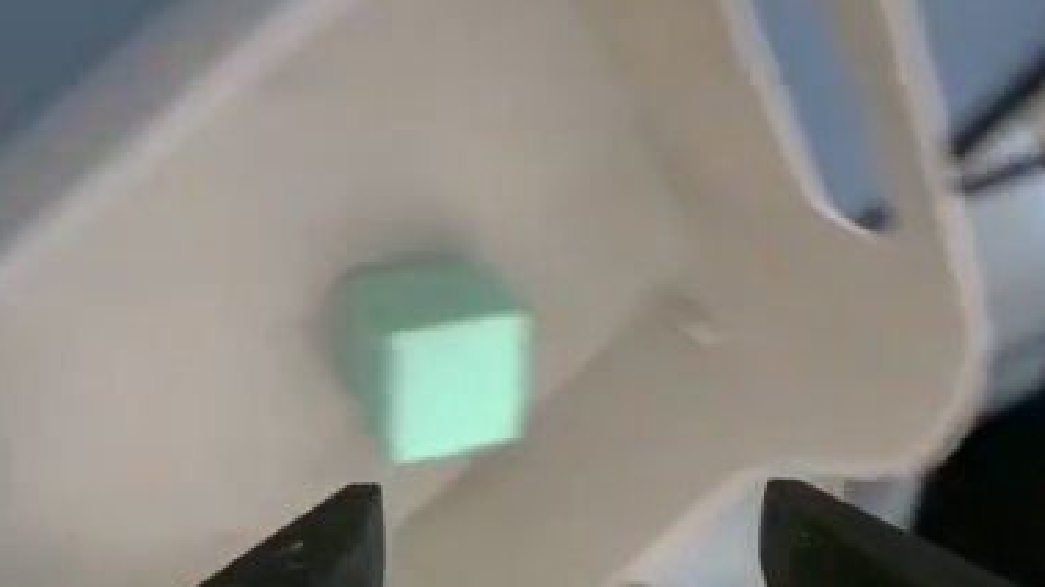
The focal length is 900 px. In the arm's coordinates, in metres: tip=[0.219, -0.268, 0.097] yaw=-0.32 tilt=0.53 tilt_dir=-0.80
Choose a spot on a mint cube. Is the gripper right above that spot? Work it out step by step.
Mint cube: pixel (428, 362)
Going straight down, the gripper lands at: (313, 228)
Error right in the image ≈ 0.014 m
Error up in the image ≈ -0.022 m
Image right, in the arm's axes = (cos(yaw), sin(yaw)) = (cos(-0.32), sin(-0.32)) = (0.949, -0.315)
Image up, in the arm's axes = (-sin(yaw), cos(yaw)) = (0.315, 0.949)
Move = error right × image right + error up × image up = 0.014 × (0.949, -0.315) + (-0.022) × (0.315, 0.949) = (0.006, -0.025) m
New position = tip + move = (0.219, -0.268) + (0.006, -0.025) = (0.225, -0.293) m
Length of the move = √(0.006² + (-0.025)²) = 0.026 m
Lined up (within 0.02 m)? 0.026 ≥ 0.02, so no
